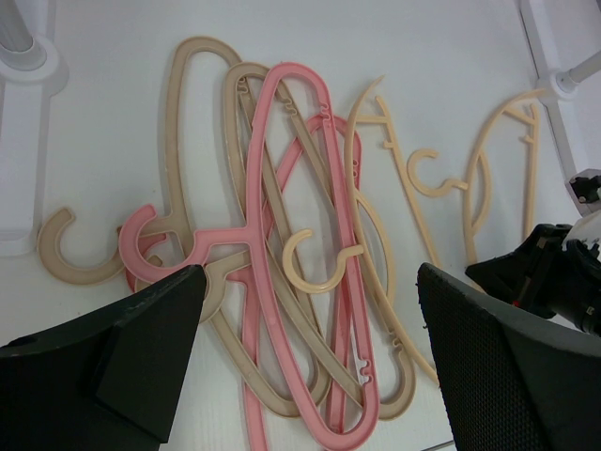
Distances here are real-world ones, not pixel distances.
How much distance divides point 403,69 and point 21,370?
543 millimetres

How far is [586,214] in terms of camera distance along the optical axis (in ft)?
1.08

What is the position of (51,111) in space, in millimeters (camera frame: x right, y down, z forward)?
(-249, -112, 355)

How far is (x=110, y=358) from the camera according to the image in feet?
0.27

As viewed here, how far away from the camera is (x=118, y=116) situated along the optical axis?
0.37 metres

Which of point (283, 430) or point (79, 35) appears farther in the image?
point (79, 35)

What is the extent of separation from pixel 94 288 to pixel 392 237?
0.32m

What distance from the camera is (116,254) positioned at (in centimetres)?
33.4

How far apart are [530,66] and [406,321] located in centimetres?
48.9

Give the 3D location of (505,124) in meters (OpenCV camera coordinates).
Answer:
(0.301, -0.153, 0.547)

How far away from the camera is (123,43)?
394mm

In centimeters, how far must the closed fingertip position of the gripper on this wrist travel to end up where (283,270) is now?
21.2

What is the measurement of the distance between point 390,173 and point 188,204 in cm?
24.5

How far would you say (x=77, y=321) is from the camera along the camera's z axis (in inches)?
3.42

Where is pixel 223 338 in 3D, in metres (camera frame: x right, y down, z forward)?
(-0.077, 0.105, 0.342)

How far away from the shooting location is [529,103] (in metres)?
0.58

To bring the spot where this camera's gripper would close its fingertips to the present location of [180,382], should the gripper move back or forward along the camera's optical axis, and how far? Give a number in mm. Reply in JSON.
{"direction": "back", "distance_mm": 27}

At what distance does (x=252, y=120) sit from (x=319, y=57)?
5.56 inches

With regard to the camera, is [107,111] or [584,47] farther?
[584,47]

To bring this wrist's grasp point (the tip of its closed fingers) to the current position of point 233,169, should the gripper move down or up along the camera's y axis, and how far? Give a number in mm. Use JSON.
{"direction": "up", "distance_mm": 78}

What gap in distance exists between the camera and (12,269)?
31.2 centimetres

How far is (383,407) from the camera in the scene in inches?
14.71

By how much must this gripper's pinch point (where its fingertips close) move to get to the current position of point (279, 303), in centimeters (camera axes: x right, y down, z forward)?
(-2.7, 5.8, 21.9)

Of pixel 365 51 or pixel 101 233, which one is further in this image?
pixel 365 51

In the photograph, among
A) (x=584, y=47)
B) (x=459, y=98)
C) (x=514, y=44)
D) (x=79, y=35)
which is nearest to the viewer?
(x=79, y=35)

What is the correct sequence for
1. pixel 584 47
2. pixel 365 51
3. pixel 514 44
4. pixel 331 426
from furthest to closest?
pixel 584 47 → pixel 514 44 → pixel 365 51 → pixel 331 426

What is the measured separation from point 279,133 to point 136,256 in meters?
0.21
